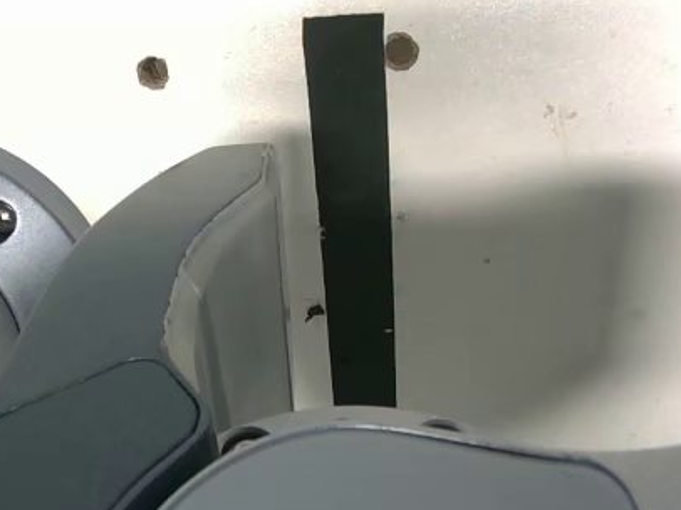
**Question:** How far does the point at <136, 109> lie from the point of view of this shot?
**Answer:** ~17.1 cm

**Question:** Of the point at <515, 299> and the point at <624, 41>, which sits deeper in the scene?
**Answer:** The point at <515, 299>

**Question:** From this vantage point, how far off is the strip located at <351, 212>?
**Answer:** ~18.3 cm

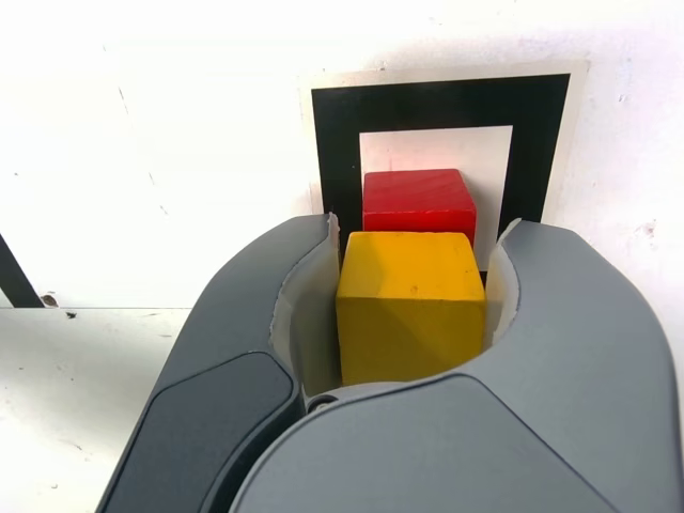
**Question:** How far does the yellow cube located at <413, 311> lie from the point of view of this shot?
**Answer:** ~11.1 cm

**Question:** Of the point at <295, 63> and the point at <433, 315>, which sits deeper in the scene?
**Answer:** The point at <295, 63>

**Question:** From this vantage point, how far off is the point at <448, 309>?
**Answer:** ~10.9 cm

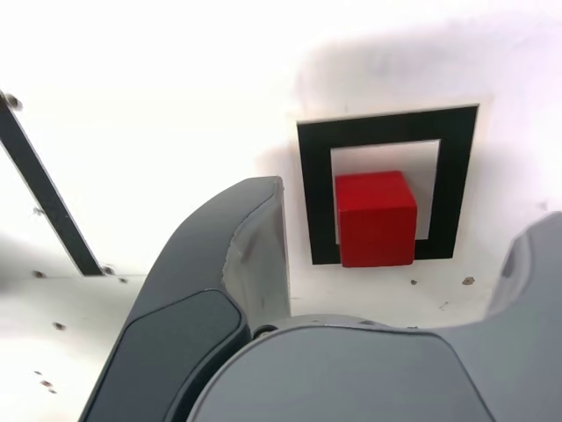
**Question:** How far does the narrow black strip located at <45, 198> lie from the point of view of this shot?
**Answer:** ~24.0 cm

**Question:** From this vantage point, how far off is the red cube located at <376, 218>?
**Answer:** ~18.0 cm

